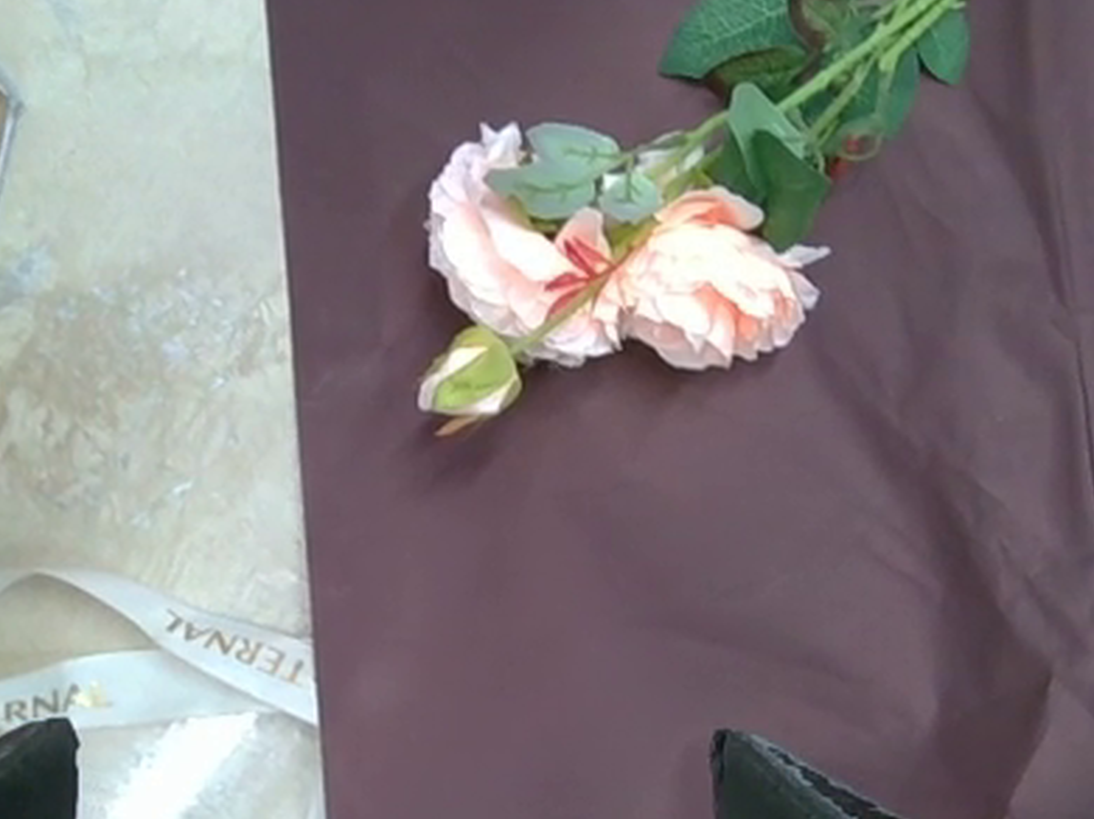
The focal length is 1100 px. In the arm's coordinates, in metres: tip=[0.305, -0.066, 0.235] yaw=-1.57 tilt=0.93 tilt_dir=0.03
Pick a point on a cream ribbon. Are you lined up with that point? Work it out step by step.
Cream ribbon: pixel (217, 666)
Where the gripper would land, going straight down: (440, 699)
Error right in the picture ≈ -0.074 m
Error up in the picture ≈ 0.011 m
Picture right, in the arm's axes = (cos(yaw), sin(yaw)) = (cos(-1.57), sin(-1.57)) = (0.001, -1.000)
Picture up, in the arm's axes = (-sin(yaw), cos(yaw)) = (1.000, 0.001)
Move = error right × picture right + error up × picture up = -0.074 × (0.001, -1.000) + 0.011 × (1.000, 0.001) = (0.011, 0.074) m
Goal = tip + move = (0.305, -0.066) + (0.011, 0.074) = (0.316, 0.008) m
Distance to move = √(0.011² + 0.074²) = 0.075 m
Lined up (within 0.02 m)? 0.075 ≥ 0.02, so no
